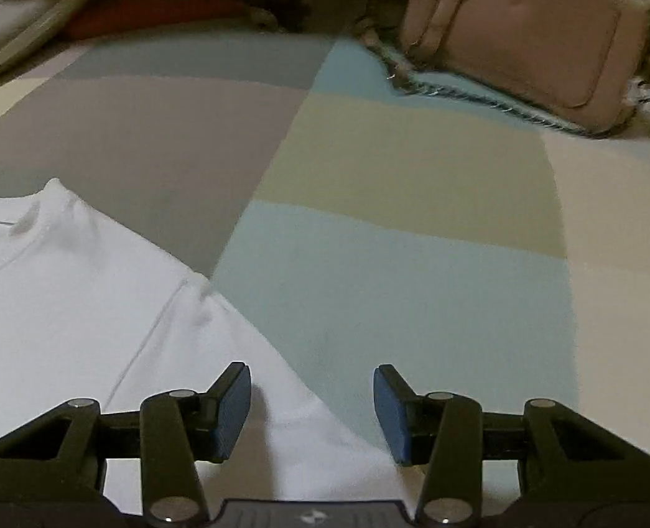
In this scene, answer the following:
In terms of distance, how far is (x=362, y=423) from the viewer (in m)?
0.161

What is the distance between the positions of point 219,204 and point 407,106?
0.522 ft

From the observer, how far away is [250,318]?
0.188 metres

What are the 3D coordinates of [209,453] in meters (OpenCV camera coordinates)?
(-0.024, 0.040, 0.091)

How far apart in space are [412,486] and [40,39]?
0.488 m

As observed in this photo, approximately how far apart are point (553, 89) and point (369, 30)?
0.176m

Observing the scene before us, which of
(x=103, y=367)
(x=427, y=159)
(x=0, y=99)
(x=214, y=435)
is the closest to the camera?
(x=214, y=435)

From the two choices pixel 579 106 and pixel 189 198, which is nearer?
pixel 189 198

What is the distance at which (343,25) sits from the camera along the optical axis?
0.406m

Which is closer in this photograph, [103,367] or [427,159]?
[103,367]

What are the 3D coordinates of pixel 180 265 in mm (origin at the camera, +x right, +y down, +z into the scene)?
(-63, 0, 195)

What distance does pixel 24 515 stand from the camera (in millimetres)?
47

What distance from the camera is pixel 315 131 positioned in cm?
28.3

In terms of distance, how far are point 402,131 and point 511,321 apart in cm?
14.9

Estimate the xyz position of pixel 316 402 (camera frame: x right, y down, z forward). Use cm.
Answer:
(-0.3, 5.0, 16.2)

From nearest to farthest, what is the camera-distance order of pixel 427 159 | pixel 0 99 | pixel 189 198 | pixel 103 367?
1. pixel 103 367
2. pixel 189 198
3. pixel 427 159
4. pixel 0 99

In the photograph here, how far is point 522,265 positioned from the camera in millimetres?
221

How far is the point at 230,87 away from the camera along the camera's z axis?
12.41 inches

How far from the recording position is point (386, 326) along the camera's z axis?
0.193m

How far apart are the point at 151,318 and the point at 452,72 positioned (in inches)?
12.22

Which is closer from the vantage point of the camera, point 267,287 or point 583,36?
point 267,287

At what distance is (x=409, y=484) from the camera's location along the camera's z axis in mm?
140

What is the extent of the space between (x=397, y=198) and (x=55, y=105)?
267 millimetres
